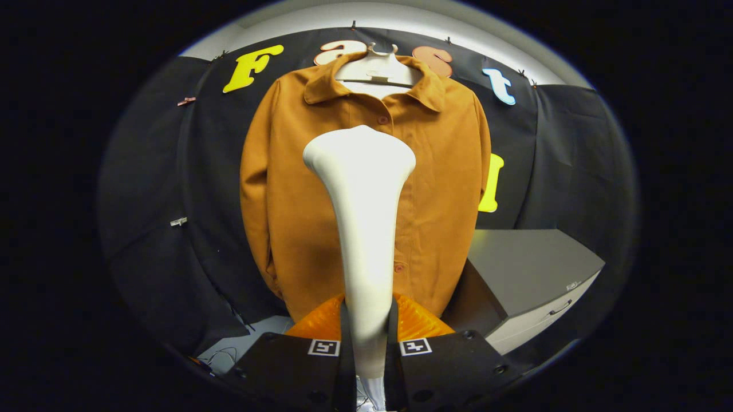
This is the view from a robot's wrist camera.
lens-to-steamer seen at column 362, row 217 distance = 10.8 cm
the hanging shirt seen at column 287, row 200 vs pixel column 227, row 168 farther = pixel column 227, row 168
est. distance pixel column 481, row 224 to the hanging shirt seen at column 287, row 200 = 88.7 cm
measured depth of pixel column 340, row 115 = 23.9 cm
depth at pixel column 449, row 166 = 27.1 cm
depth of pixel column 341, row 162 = 11.0 cm
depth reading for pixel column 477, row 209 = 28.9 cm
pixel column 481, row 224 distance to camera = 82.3 cm
